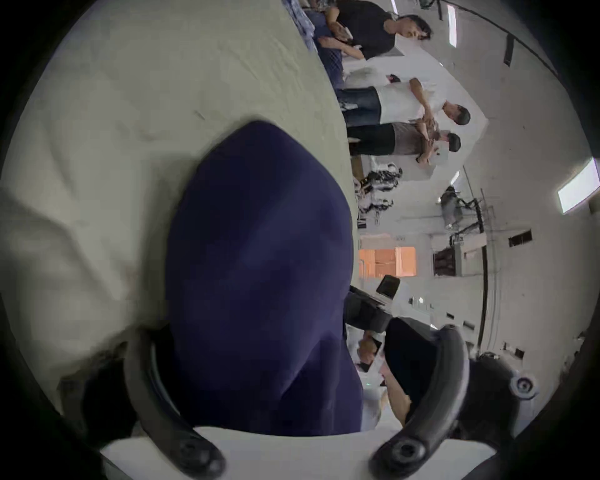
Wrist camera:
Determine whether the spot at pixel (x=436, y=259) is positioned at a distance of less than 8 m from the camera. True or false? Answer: true
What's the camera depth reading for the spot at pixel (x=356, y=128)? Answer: Depth: 1.55 m.
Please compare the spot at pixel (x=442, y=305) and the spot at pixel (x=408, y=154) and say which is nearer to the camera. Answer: It's the spot at pixel (x=408, y=154).
